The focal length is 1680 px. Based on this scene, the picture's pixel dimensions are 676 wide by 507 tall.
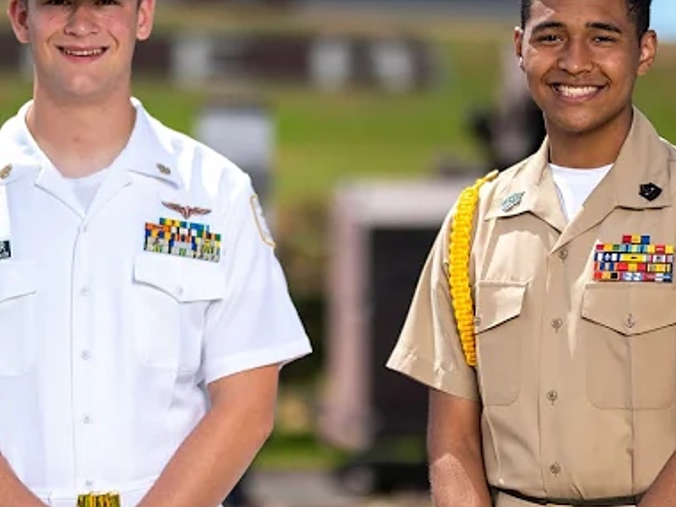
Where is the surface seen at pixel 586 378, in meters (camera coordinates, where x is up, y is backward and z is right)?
(-0.21, -2.87, 0.42)

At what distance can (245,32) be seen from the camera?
99.7ft

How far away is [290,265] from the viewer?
699 inches

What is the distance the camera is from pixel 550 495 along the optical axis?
288cm

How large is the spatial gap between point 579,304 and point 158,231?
76cm

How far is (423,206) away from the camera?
462 inches

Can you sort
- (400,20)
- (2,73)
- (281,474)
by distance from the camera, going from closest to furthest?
(281,474), (2,73), (400,20)

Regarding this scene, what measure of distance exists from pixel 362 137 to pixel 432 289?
916 inches

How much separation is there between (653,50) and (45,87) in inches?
43.3

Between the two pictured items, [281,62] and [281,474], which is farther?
[281,62]

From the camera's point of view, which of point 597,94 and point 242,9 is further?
point 242,9

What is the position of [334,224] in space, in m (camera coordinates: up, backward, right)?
(0.25, -14.16, -0.03)

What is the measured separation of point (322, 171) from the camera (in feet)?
80.4

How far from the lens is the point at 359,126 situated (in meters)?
26.6

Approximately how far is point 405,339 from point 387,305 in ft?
27.8

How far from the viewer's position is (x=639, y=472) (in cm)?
284

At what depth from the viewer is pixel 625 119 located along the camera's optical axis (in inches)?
117

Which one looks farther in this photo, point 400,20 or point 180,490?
point 400,20

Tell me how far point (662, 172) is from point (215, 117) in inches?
327

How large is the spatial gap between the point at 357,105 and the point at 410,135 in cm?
125

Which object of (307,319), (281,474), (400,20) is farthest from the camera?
(400,20)

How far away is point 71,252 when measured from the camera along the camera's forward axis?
9.87 feet

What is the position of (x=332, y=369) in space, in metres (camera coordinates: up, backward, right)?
(-1.00, -14.52, -0.05)
